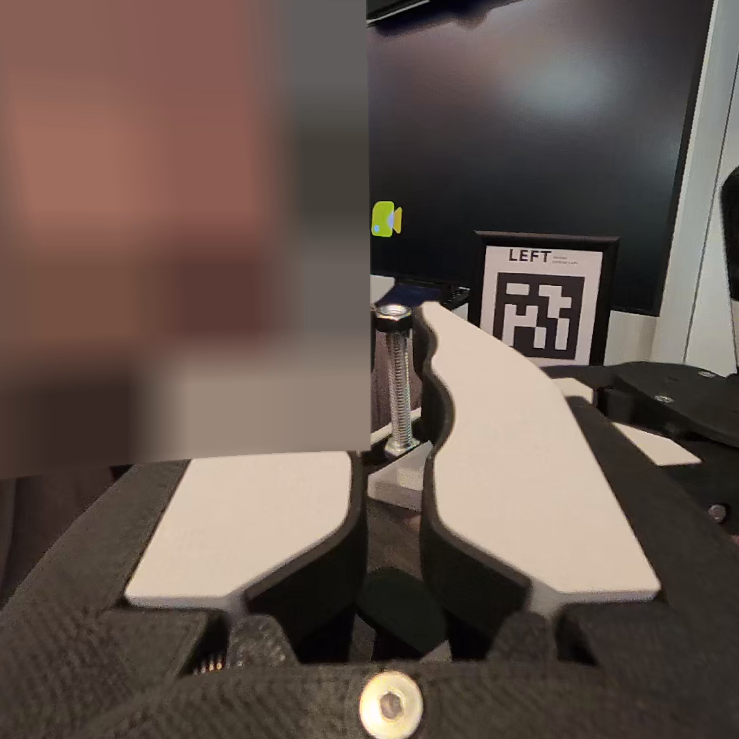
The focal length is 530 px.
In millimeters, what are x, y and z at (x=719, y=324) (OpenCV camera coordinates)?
(1720, -232, 2456)

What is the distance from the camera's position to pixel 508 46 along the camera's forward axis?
151.3 centimetres

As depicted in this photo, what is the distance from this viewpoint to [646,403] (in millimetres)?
180

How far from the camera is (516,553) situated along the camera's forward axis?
69 millimetres

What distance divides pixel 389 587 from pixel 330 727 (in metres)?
0.68

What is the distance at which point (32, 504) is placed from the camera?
1.011 feet

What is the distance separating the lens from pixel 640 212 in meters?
1.30

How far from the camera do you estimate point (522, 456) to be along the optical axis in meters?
0.08

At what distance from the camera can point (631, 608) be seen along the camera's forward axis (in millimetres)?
63

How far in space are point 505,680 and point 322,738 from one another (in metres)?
0.02

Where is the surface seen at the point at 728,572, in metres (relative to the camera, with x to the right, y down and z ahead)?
(0.046, 0.025, 0.066)

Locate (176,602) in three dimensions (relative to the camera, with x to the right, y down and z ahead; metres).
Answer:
(-0.023, 0.027, 0.067)

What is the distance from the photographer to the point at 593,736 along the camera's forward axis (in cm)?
4.9

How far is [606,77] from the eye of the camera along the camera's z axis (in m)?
1.32
